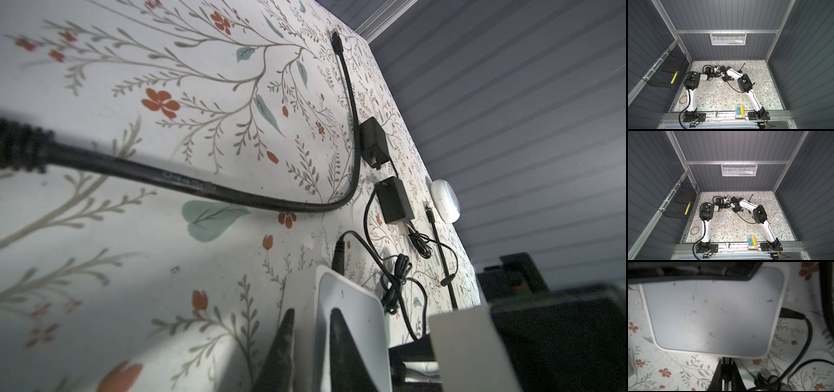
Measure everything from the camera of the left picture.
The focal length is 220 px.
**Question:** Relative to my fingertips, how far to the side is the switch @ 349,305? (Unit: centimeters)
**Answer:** right: 2.0

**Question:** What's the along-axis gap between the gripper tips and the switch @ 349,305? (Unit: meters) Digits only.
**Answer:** 0.018

